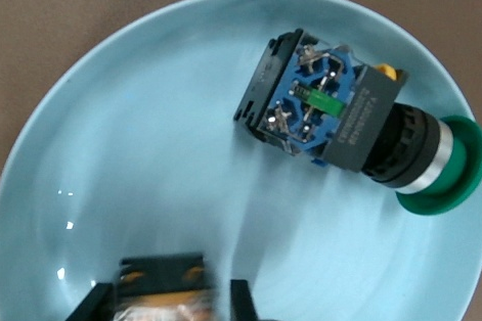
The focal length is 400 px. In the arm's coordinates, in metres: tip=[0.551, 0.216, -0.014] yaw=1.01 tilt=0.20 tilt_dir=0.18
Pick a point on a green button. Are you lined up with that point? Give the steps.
Green button: pixel (347, 121)
Spot straight below the gripper: (170, 301)
Offset right in the picture ~ 0.055 m
Offset up in the picture ~ 0.078 m
Picture right, in the arm's axes = (cos(yaw), sin(yaw)) = (cos(1.01), sin(1.01)) = (0.532, 0.847)
Picture up, in the arm's axes = (-sin(yaw), cos(yaw)) = (-0.847, 0.532)
Move = offset right * picture right + offset up * picture up = 0.055 * (0.532, 0.847) + 0.078 * (-0.847, 0.532) = (-0.037, 0.088) m
Target = tip + move = (0.551, 0.216) + (-0.037, 0.088) = (0.514, 0.304) m
Distance to move = sqrt((-0.037)**2 + 0.088**2) = 0.095 m
Lined up (within 0.02 m)? 0.095 >= 0.02, so no
